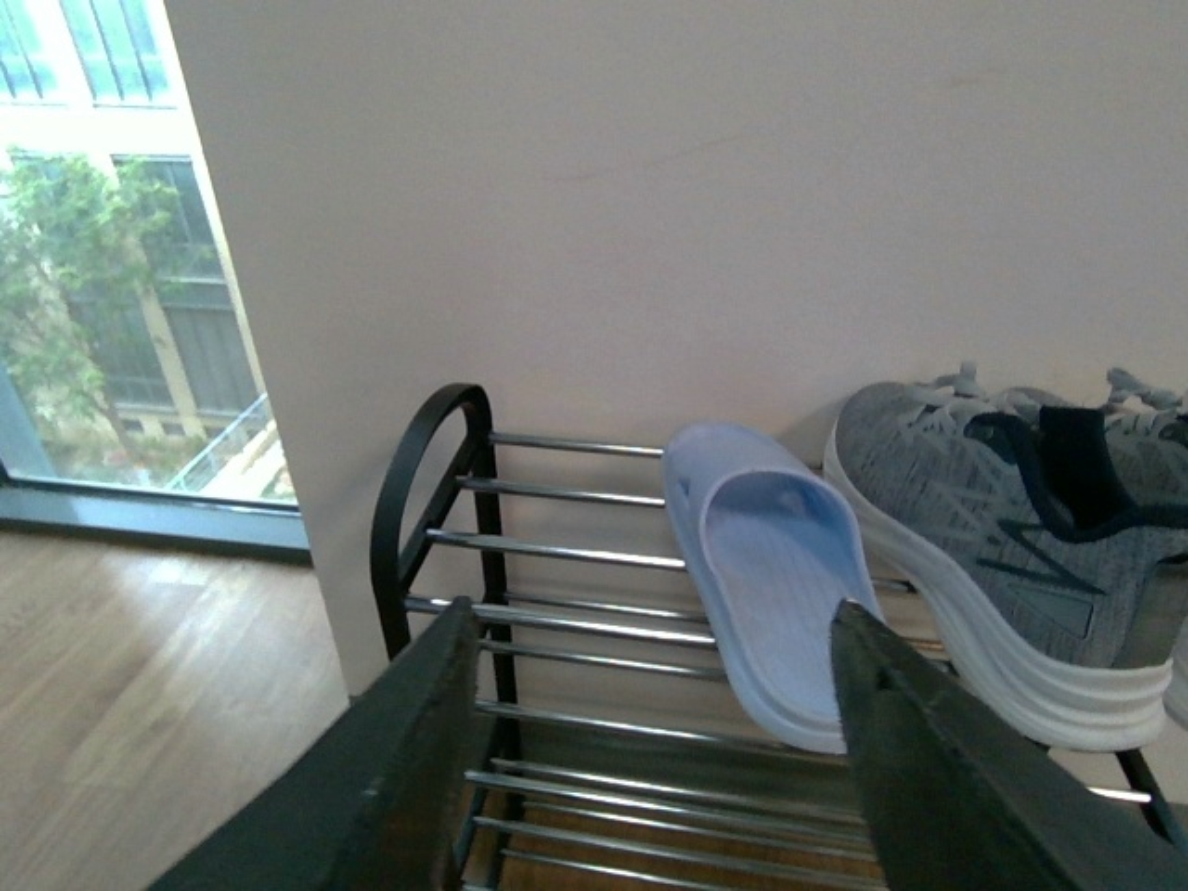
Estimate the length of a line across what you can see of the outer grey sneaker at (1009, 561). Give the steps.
True span ≈ 10.2 cm
Endpoints: (935, 616), (1119, 483)
Apparent span = sqrt((1119 - 935)^2 + (616 - 483)^2) = 227 px
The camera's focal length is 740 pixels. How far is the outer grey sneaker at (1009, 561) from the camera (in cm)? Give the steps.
Depth = focal length * true span / apparent span = 740 * 10.2 / 227 = 33.3 cm
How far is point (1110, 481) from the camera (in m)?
0.33
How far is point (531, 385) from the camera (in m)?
0.56
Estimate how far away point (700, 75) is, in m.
0.43
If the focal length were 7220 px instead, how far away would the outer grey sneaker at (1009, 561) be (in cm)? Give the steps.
Depth = focal length * true span / apparent span = 7220 * 10.2 / 227 = 324.4 cm
